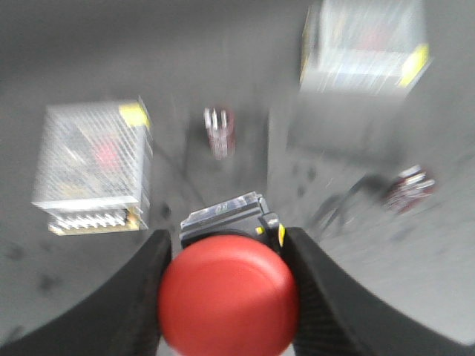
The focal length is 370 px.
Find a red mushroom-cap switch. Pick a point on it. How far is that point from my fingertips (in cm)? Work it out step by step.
Where the fingertips would meet: pixel (229, 253), depth ≈ 12.0 cm
Red mushroom-cap switch: pixel (228, 300), depth ≈ 9.2 cm
Ahead = object depth - fingertip depth = 9.2 - 12.0 = -2.8 cm
Right of the fingertips ≈ 0.0 cm
Down from the fingertips ≈ 0.4 cm
Straight-line distance = √(ahead² + right² + down²) = √((-2.8)² + 0.0² + 0.4²) = 2.8 cm
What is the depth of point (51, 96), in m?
0.482
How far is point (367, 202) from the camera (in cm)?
38.5
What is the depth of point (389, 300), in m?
0.339
